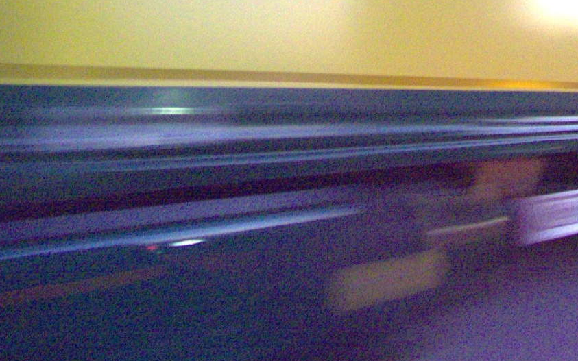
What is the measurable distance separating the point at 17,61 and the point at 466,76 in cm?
245

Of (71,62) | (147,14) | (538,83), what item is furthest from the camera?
(538,83)

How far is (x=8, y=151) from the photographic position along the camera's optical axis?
2408 mm

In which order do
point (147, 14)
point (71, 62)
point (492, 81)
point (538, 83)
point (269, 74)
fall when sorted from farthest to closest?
point (538, 83)
point (492, 81)
point (269, 74)
point (147, 14)
point (71, 62)

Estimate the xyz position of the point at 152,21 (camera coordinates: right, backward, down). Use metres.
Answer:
(-0.53, -2.64, -0.60)

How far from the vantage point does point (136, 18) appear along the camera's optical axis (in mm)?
2618

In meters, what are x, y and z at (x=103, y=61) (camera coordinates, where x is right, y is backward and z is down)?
(-0.68, -2.52, -0.43)

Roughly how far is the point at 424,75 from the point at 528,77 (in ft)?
3.49

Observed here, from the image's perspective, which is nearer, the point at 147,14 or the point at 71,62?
the point at 71,62

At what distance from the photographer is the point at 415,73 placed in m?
3.46

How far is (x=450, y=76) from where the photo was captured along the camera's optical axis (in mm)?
3724

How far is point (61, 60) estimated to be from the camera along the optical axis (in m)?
2.43

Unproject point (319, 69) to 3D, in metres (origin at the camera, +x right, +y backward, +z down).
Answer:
(0.14, -3.09, -0.50)

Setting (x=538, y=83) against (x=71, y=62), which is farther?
(x=538, y=83)

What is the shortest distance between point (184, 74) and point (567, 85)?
9.66ft

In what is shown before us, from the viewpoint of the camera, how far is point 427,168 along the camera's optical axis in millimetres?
4245

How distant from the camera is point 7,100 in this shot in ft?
7.76

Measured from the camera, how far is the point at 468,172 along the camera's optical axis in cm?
466

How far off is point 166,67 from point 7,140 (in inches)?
24.3

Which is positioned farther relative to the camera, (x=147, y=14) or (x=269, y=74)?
(x=269, y=74)

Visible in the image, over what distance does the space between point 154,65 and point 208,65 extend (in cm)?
24

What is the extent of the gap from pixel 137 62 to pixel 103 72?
148 mm

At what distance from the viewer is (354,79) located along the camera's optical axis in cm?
321
